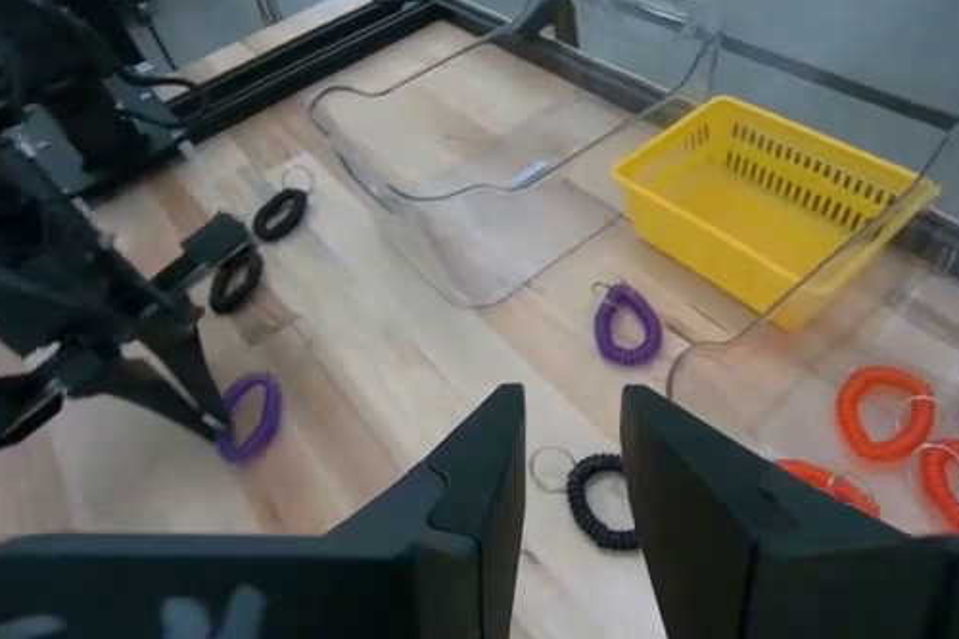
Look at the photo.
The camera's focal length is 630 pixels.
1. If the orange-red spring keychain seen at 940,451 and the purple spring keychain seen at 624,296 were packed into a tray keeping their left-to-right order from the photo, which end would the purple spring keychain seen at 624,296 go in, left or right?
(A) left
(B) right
(A)
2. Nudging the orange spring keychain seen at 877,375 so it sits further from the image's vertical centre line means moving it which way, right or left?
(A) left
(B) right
(B)
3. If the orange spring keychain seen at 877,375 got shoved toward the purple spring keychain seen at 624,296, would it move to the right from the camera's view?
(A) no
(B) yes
(A)
